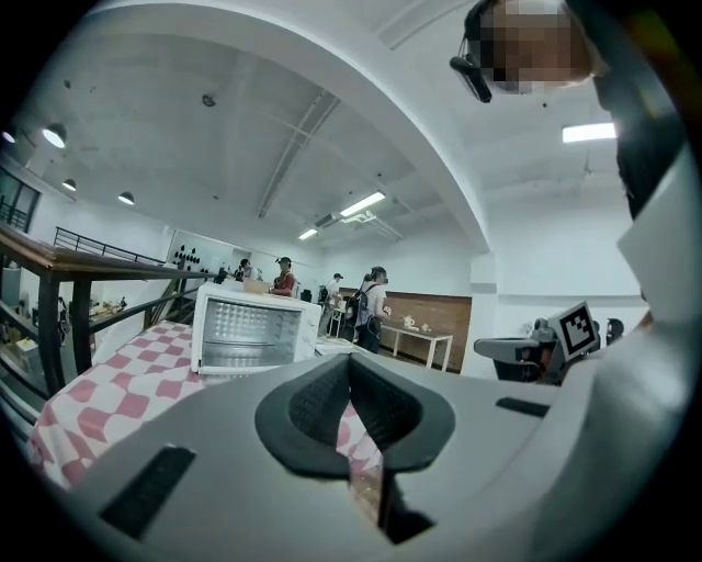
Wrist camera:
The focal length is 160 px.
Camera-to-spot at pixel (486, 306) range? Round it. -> 225 centimetres
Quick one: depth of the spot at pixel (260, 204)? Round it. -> 463 centimetres
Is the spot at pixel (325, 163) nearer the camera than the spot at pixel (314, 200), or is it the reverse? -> the spot at pixel (325, 163)
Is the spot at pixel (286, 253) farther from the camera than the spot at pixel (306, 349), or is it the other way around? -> the spot at pixel (286, 253)
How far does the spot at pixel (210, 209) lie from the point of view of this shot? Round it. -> 443 centimetres
